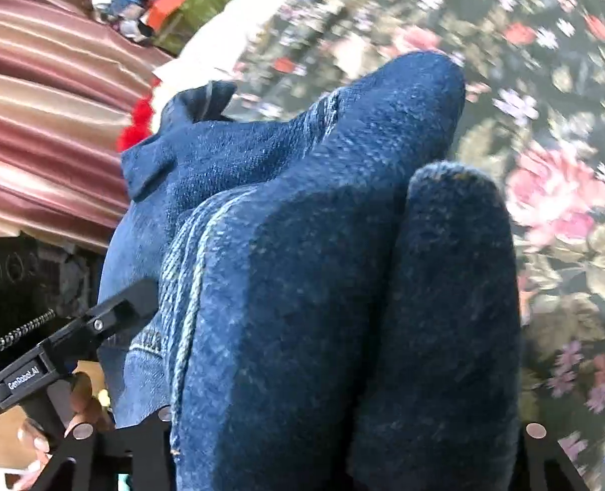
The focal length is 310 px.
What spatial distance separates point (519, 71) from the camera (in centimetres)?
13.3

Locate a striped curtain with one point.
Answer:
(4, 109)

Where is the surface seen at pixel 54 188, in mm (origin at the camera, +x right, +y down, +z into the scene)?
(-1289, -334, 1207)

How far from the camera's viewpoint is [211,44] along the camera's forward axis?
1.539ft

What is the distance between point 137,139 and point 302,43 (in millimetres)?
397

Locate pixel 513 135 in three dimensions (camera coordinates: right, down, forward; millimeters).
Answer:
(121, -67, 140)

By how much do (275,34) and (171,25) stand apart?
1.198 m

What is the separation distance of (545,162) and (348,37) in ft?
0.738

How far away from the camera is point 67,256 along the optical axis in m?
1.163

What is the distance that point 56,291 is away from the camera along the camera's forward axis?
1198 millimetres

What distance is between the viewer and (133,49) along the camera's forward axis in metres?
1.244

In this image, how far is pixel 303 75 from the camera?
30.9cm

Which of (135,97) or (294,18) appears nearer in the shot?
(294,18)

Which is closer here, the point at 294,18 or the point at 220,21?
the point at 294,18

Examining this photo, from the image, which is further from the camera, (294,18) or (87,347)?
(294,18)

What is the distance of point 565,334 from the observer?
0.097 metres

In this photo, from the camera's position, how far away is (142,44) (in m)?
1.225

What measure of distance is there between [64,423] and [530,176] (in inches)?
13.62

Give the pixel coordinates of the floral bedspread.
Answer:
(581, 185)

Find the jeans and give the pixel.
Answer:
[305,285]
